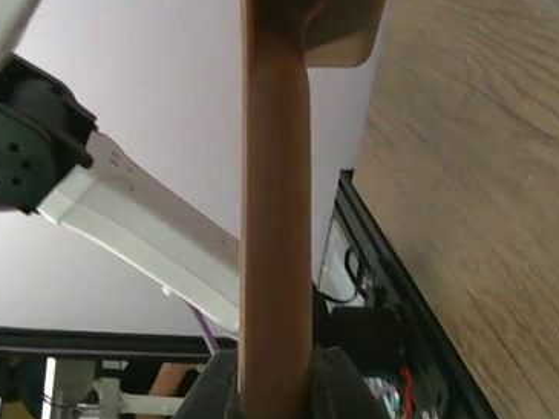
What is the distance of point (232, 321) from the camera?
481mm

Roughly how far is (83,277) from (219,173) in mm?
238

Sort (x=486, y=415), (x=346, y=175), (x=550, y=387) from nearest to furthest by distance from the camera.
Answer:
(x=550, y=387)
(x=486, y=415)
(x=346, y=175)

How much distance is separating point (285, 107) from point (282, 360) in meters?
0.03

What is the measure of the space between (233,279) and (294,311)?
0.39 m

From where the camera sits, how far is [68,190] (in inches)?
15.68

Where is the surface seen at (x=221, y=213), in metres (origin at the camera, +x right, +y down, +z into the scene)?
(-0.080, 0.004, 0.826)

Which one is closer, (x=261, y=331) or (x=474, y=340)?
(x=261, y=331)

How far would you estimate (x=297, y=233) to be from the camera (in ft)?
0.27

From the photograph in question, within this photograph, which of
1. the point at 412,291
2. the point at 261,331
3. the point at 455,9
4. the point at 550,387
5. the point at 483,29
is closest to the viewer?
the point at 261,331

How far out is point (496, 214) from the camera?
0.42 meters

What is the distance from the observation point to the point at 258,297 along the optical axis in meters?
0.08

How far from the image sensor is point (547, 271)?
36.0cm

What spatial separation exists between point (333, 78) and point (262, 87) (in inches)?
26.90

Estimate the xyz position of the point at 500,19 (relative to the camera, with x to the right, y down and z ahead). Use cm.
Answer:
(15.9, -13.8, 42.4)

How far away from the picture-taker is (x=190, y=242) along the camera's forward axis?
0.44m

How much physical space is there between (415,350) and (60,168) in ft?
1.05

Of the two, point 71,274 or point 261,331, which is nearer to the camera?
point 261,331

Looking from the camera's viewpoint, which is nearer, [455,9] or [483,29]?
[483,29]

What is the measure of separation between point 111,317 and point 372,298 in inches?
16.74

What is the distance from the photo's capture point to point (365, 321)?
527mm

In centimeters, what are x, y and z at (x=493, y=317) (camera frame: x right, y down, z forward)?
(14.6, 7.3, 41.5)

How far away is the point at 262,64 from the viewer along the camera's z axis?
0.285 feet
